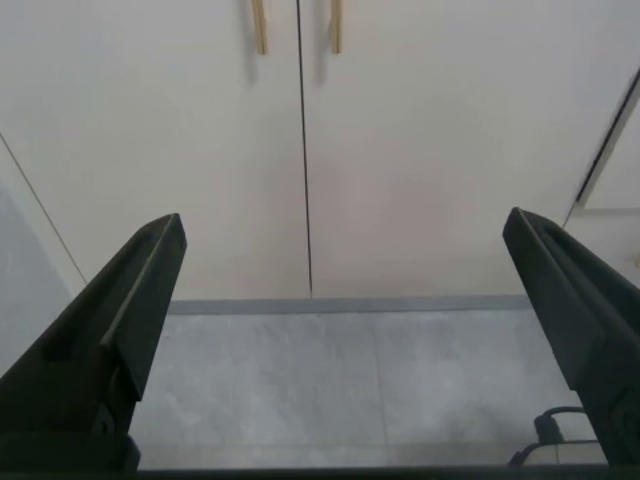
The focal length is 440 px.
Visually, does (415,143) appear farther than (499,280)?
No

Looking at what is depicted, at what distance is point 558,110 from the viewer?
0.553 metres

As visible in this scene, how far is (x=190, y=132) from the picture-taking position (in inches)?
22.19

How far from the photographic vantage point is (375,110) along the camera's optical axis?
0.549 m

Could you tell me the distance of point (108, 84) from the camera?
0.516m

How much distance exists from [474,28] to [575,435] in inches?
25.85

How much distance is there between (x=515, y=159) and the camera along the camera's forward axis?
60.2cm

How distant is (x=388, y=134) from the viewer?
22.56 inches

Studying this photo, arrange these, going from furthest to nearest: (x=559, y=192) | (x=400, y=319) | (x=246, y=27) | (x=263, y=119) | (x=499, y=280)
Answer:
(x=400, y=319), (x=499, y=280), (x=559, y=192), (x=263, y=119), (x=246, y=27)

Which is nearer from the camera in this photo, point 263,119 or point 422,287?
point 263,119

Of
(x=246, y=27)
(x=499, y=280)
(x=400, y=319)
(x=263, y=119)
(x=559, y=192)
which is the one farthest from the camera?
(x=400, y=319)

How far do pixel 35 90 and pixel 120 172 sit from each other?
0.461 ft

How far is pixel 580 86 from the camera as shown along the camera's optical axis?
20.90 inches

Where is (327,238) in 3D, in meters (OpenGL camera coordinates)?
(0.012, 0.002, -0.698)

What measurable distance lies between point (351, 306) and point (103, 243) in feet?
1.578

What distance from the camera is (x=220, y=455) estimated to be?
690 millimetres

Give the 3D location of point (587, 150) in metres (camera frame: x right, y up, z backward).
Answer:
(0.371, 0.125, -0.591)

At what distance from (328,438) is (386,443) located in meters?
0.095

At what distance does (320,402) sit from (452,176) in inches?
17.50

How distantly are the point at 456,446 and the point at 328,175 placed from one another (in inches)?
19.20

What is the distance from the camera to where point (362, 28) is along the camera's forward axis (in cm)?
48.3

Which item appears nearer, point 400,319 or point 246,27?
point 246,27

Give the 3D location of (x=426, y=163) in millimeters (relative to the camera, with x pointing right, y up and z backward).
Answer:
(149, 107, -604)
